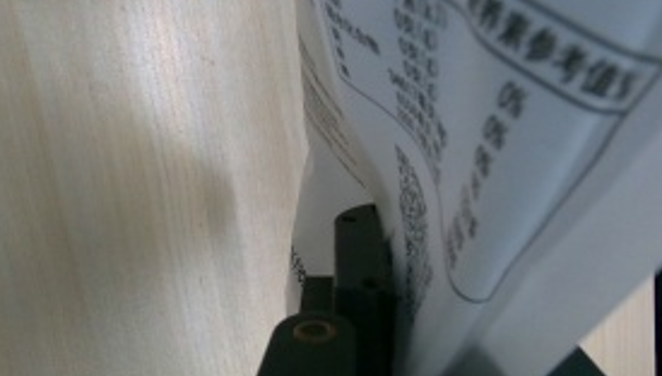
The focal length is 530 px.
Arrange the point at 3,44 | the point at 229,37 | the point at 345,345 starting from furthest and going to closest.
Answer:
the point at 229,37 > the point at 3,44 > the point at 345,345

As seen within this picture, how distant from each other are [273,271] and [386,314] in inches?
4.69

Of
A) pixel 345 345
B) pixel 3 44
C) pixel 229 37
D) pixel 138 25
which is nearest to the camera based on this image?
pixel 345 345

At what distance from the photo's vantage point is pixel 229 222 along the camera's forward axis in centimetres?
18.4

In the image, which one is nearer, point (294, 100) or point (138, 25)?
point (138, 25)

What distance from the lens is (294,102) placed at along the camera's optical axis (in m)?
0.20

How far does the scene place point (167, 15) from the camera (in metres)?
0.17

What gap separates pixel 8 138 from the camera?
142mm

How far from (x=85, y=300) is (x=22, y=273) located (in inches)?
0.72

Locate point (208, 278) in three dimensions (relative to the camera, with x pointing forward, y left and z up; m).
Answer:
(0.179, 0.042, -0.031)

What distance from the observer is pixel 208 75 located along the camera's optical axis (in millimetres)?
180

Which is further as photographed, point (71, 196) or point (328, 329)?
point (71, 196)

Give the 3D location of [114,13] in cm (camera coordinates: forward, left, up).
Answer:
(16.1, 6.5, 5.2)

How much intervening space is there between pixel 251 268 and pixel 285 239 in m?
0.02

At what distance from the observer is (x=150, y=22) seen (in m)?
0.17

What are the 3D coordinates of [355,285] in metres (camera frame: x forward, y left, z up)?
(0.081, -0.004, -0.015)

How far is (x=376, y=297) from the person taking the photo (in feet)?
0.26

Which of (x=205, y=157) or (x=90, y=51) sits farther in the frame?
(x=205, y=157)

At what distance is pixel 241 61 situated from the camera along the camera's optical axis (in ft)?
0.62

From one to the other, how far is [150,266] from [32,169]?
0.04 m

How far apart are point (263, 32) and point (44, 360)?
0.422 ft

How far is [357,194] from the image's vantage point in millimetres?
106

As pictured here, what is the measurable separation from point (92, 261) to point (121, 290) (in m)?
0.01
